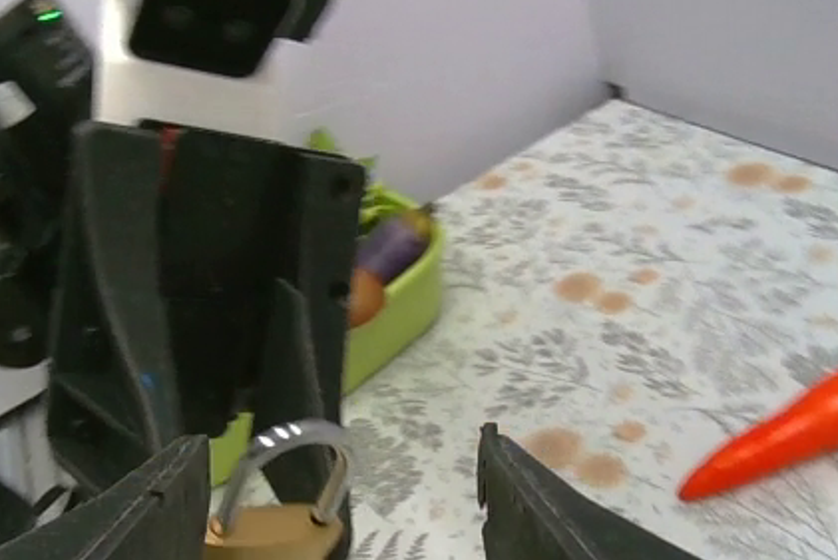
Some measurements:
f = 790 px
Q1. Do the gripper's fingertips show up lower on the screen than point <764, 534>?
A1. No

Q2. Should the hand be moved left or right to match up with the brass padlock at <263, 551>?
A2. Left

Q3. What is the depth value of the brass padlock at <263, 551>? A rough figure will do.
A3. About 7 inches

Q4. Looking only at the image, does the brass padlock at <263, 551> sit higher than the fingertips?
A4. No

